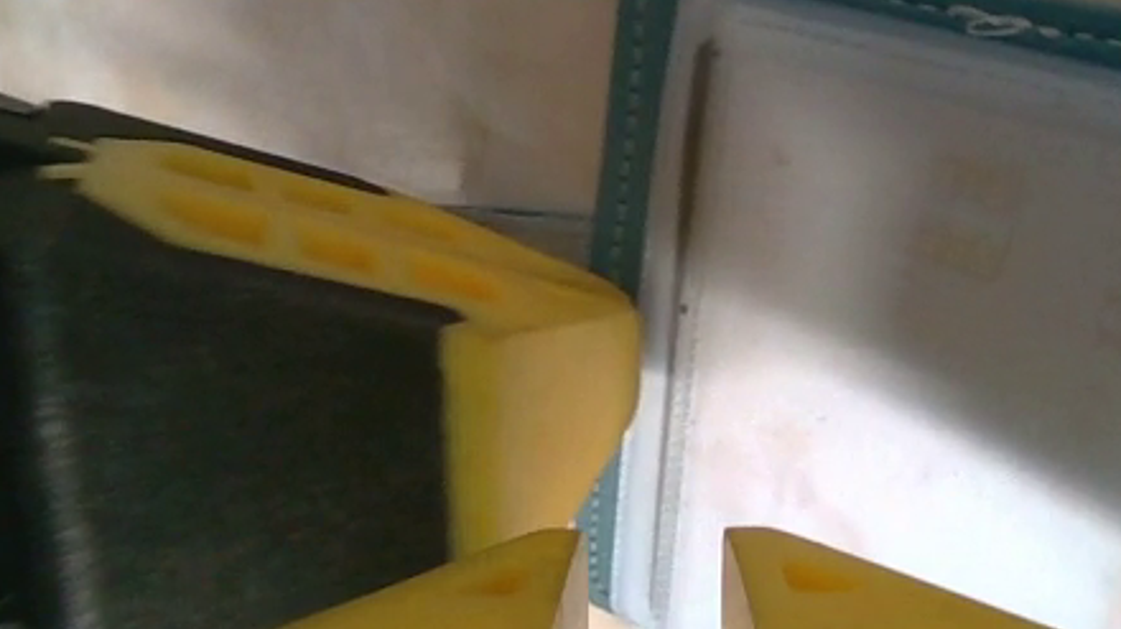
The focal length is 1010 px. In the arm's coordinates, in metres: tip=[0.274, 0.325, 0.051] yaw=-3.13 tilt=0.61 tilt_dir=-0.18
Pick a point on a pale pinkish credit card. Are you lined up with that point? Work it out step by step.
Pale pinkish credit card: at (1007, 314)
Spot straight below the gripper: (798, 430)
Offset right in the picture: about 0.021 m
Offset up in the picture: about 0.020 m
Picture right, in the arm's axes = (cos(yaw), sin(yaw)) = (cos(-3.13), sin(-3.13)) = (-1.000, -0.012)
Picture up, in the arm's axes = (-sin(yaw), cos(yaw)) = (0.012, -1.000)
Move = offset right * picture right + offset up * picture up = 0.021 * (-1.000, -0.012) + 0.020 * (0.012, -1.000) = (-0.021, -0.020) m
Goal = tip + move = (0.274, 0.325) + (-0.021, -0.020) = (0.253, 0.305) m
Length of the move = sqrt((-0.021)^2 + (-0.020)^2) = 0.029 m
Lined up (within 0.02 m)? 0.029 >= 0.02, so no
